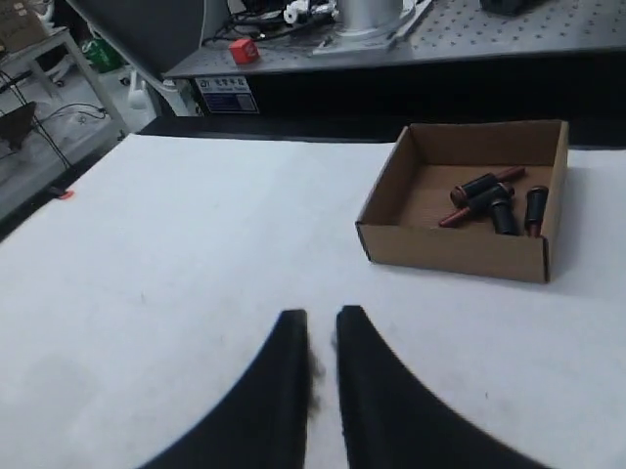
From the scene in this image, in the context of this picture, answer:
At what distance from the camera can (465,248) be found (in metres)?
0.367

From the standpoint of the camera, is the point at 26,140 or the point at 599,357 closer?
the point at 599,357

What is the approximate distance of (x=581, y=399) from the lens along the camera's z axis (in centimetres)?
28.7

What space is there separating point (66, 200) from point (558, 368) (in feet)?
2.185

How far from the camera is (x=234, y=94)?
0.781 metres

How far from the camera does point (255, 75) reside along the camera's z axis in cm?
72.8

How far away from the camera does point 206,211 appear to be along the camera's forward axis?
1.859ft

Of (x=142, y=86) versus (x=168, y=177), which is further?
(x=142, y=86)

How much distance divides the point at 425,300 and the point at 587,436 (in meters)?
0.138

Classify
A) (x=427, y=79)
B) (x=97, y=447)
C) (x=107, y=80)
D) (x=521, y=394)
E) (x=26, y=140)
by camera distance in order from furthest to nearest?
(x=107, y=80) > (x=26, y=140) > (x=427, y=79) > (x=97, y=447) > (x=521, y=394)

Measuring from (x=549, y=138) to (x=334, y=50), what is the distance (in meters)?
0.336

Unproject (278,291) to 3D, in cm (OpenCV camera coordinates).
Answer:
(-3.4, 7.1, 43.3)

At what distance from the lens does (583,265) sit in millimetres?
357

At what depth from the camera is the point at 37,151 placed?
192.5 cm

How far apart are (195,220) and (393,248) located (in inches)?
10.34

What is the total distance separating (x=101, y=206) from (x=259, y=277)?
32.3 cm

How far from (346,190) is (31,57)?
6.055 feet

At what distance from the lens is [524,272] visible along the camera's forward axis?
0.359 meters

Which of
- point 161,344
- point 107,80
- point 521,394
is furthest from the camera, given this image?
point 107,80

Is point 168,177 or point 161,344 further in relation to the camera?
point 168,177

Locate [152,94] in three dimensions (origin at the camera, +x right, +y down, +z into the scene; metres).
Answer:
(-0.460, -0.336, 1.345)

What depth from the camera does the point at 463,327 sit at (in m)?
0.348

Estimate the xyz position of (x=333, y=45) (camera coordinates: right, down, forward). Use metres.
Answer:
(0.025, -0.238, 0.675)
